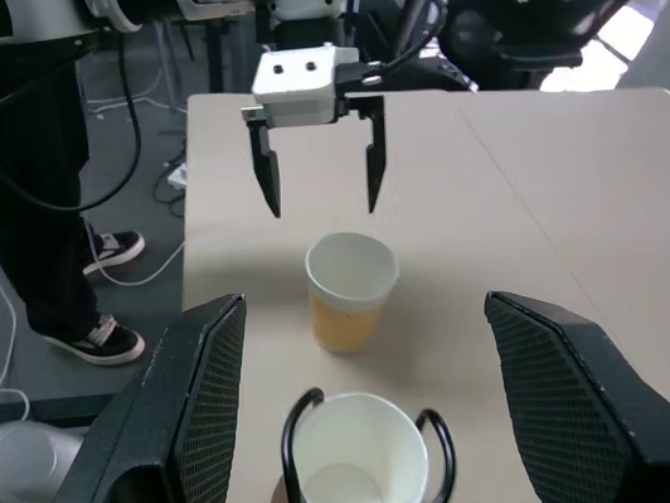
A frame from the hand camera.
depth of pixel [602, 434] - 65 millimeters
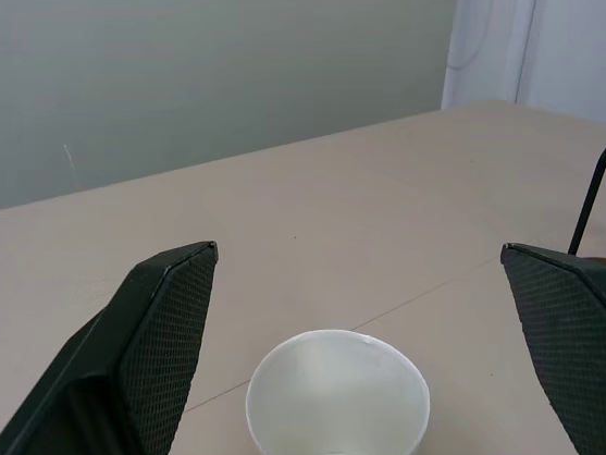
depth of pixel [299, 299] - 350 millimeters
